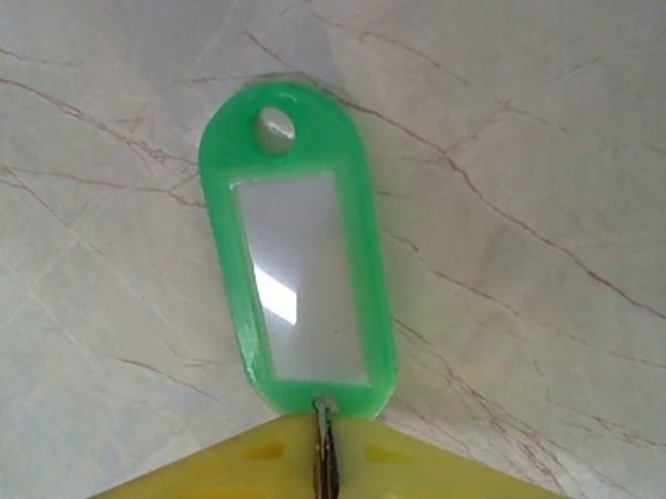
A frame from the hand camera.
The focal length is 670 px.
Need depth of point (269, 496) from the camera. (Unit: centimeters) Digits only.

7.1

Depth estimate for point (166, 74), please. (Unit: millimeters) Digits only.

83

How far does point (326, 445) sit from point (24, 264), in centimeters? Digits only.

5.9

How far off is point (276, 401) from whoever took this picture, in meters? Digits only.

0.103

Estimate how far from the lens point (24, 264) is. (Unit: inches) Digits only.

4.2

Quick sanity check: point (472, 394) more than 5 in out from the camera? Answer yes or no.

No

